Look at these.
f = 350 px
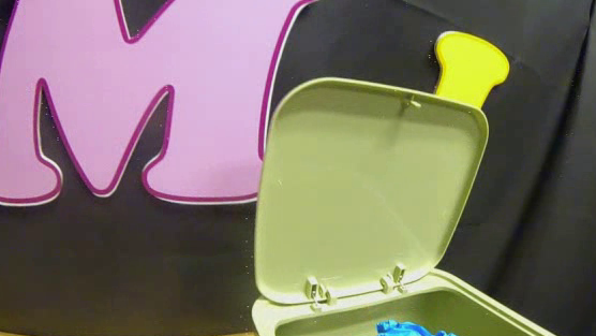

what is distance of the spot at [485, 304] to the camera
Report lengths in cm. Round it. 24
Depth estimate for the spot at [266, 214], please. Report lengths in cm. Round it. 22
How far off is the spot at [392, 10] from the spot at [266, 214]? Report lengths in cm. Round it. 30
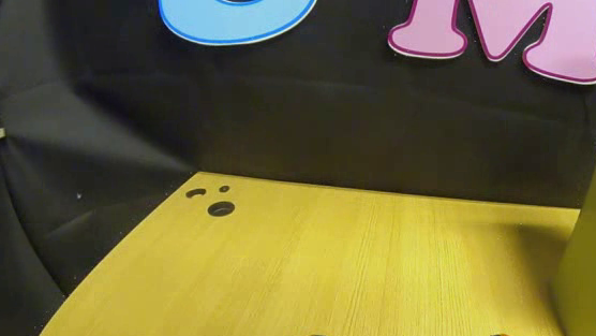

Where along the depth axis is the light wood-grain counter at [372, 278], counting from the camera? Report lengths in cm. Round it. 45
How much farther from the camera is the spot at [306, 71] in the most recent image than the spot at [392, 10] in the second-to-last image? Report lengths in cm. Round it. 17
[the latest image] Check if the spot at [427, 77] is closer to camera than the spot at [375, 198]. Yes
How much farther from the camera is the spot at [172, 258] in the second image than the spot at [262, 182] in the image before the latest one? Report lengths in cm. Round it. 32
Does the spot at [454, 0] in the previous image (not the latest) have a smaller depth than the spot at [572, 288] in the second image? No
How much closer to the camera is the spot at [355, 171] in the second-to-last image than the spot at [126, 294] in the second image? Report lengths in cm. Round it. 23
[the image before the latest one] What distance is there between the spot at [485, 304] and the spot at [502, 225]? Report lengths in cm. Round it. 43
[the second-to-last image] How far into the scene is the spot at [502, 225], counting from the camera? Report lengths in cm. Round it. 59
